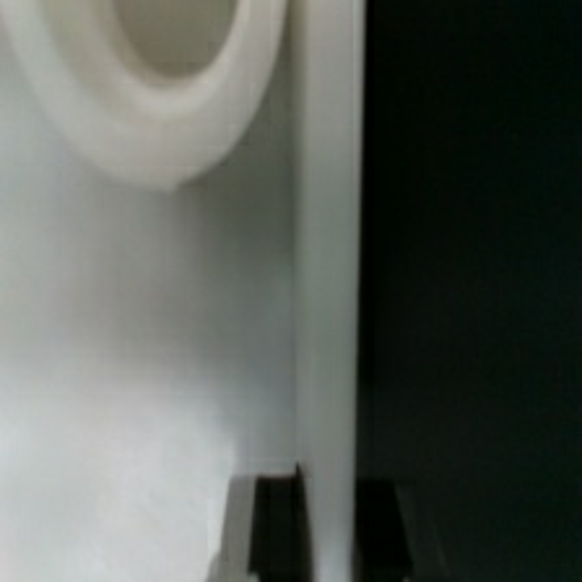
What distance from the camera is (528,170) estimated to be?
0.353 ft

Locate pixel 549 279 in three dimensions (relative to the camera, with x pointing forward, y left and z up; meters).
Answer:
(0.114, -0.070, 0.001)

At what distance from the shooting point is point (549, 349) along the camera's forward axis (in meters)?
0.118

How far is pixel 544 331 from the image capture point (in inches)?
4.59

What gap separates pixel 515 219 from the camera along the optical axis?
0.109m

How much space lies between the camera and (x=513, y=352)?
0.382 feet

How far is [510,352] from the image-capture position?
4.58 inches

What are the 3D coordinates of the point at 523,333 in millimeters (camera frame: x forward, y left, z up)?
(116, -64, -7)

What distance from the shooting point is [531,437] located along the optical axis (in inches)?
4.82

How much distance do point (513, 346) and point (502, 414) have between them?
0.012m

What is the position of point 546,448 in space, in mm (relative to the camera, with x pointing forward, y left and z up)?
(124, -76, -27)

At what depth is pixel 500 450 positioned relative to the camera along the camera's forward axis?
0.400ft

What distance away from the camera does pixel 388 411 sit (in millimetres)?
115
